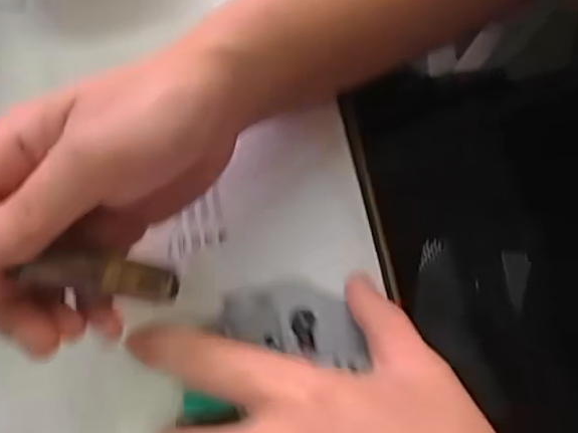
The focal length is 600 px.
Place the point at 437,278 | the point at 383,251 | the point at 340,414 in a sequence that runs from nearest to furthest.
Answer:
the point at 340,414, the point at 383,251, the point at 437,278

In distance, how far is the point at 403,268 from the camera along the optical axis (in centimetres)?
41.2

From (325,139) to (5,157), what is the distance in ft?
0.516

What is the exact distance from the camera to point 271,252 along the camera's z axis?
1.014 feet

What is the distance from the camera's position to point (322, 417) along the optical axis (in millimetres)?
208

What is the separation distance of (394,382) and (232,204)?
0.125 meters

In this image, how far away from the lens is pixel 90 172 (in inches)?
8.37

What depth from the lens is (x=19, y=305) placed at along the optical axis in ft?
0.747

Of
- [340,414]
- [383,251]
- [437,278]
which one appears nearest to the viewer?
[340,414]

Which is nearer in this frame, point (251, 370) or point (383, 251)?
point (251, 370)

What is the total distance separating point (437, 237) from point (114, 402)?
0.233 metres

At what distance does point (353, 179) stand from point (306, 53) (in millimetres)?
71

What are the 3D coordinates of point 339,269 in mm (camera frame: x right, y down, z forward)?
(24, 26, 305)

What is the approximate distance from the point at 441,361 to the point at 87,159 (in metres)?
0.159

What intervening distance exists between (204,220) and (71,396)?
4.16 inches

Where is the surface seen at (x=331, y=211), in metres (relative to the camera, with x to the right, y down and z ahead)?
(0.021, -0.003, 0.312)

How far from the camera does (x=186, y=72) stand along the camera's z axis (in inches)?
9.22

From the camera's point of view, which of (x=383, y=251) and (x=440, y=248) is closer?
(x=383, y=251)

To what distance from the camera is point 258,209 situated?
1.023 ft

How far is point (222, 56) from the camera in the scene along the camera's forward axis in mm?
242

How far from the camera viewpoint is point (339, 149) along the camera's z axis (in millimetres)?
312

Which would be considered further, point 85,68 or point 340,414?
point 85,68

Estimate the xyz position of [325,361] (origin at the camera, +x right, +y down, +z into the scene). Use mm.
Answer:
(16, 65, 278)
